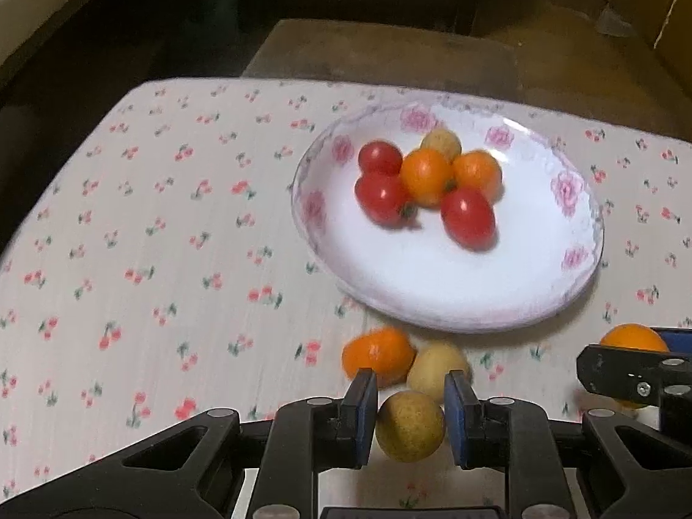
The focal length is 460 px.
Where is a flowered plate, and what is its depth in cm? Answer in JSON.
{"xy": [537, 285], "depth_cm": 26.0}
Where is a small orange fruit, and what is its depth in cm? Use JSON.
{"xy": [378, 354], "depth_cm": 20.7}
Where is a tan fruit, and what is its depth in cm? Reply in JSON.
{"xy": [410, 425], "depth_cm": 14.6}
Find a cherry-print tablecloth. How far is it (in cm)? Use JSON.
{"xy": [140, 241], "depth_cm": 25.3}
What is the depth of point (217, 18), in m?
0.77
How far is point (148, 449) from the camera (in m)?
0.08
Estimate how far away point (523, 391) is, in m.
0.23
